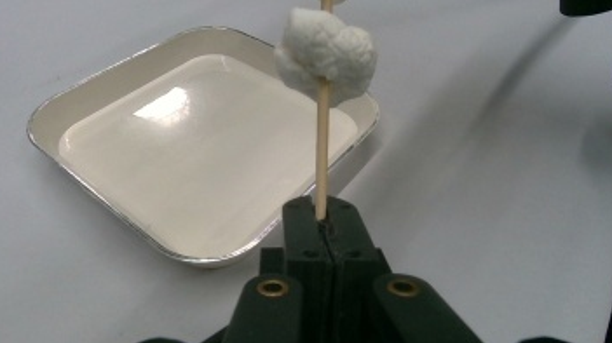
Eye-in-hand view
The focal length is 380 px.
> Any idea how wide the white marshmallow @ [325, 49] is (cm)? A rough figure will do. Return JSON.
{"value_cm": 3}
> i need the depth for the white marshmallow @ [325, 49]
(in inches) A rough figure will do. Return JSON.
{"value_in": 4}
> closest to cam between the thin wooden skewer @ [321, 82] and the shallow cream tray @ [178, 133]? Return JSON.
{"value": "thin wooden skewer"}
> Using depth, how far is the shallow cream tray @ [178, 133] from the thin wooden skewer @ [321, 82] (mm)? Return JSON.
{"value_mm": 127}
